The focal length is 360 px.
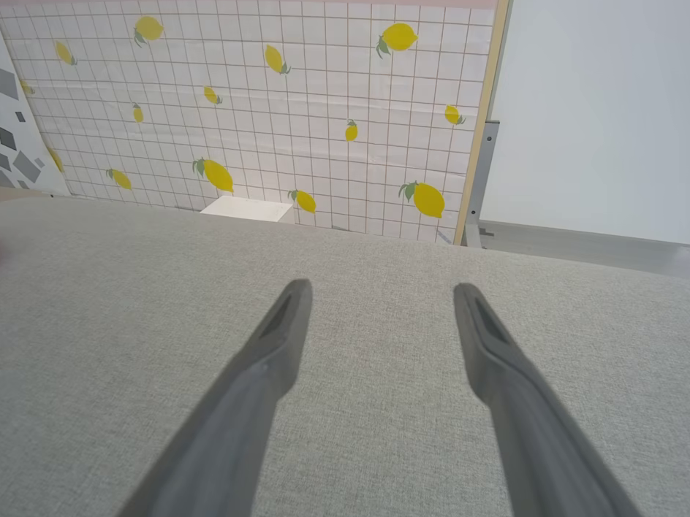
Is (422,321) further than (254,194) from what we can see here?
No

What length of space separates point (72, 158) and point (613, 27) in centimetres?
153.1

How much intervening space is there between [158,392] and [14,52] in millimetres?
1256

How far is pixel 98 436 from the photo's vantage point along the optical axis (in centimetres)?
23.0

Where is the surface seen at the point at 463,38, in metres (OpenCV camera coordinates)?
(0.243, -0.452, 0.712)

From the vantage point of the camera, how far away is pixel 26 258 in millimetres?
398

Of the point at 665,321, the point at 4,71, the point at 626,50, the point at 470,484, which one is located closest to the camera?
the point at 470,484

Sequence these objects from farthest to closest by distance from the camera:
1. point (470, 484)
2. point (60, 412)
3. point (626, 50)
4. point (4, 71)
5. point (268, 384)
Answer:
point (4, 71)
point (626, 50)
point (60, 412)
point (470, 484)
point (268, 384)

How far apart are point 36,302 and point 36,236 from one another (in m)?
0.15

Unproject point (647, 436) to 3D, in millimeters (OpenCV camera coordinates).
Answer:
(204, 121, 224)

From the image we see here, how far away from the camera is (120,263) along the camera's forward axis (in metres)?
0.39

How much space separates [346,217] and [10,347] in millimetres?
792

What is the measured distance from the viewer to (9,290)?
0.35 meters

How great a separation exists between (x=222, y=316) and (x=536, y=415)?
28.9 cm

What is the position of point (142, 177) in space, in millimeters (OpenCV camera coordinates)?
(-610, -248, 1119)

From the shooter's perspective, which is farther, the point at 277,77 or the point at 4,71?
the point at 4,71

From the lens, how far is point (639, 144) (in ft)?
2.85

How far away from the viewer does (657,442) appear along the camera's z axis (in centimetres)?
22.1

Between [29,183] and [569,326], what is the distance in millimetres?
1644

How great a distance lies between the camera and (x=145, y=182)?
1.13 meters

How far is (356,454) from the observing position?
0.22 metres

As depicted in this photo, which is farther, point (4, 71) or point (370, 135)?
point (4, 71)

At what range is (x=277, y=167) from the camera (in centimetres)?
98.2
